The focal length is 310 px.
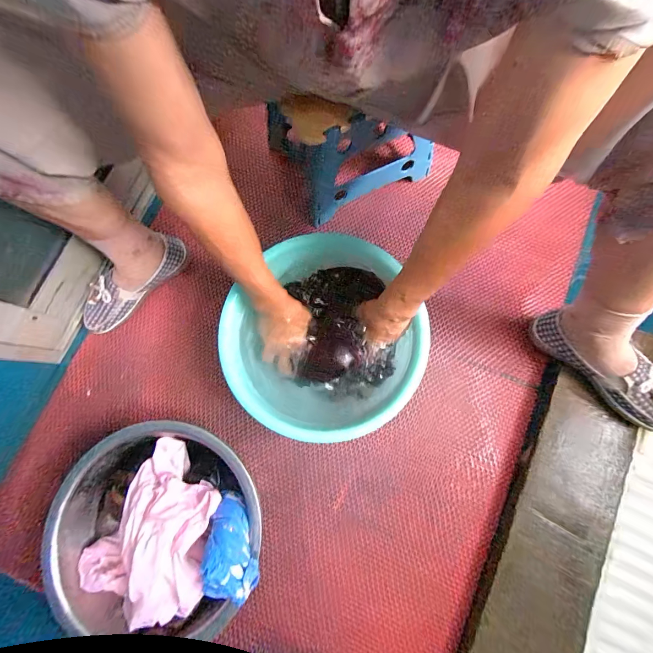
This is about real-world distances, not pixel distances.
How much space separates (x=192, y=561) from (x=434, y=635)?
16.06 inches

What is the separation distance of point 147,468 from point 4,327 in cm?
33.0

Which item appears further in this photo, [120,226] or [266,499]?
[266,499]

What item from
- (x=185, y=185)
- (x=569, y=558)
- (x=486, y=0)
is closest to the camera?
(x=486, y=0)

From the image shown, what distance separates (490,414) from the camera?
586 millimetres

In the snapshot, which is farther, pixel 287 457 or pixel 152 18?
pixel 287 457

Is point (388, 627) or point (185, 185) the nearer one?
point (185, 185)

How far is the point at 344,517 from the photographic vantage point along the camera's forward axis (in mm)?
563

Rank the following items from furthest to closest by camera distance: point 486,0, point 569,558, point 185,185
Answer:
point 569,558 > point 185,185 > point 486,0

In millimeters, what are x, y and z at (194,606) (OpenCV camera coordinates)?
(-194, 412, 462)

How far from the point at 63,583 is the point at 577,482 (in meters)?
0.820

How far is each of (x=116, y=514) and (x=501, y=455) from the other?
662mm

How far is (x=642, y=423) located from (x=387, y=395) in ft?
1.372

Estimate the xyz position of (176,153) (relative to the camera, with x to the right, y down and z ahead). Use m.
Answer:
(-0.134, -0.154, 0.279)

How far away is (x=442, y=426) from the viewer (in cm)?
59.8

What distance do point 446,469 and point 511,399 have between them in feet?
0.580

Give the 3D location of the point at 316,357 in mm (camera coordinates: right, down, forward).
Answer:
(-16, 51, 518)

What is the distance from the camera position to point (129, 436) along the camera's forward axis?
20.13 inches

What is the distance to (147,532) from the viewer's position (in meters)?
0.456

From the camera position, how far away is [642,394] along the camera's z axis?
477 mm

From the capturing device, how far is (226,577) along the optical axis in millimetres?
411

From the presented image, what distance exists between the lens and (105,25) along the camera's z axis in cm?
19.1

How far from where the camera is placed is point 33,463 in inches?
22.52
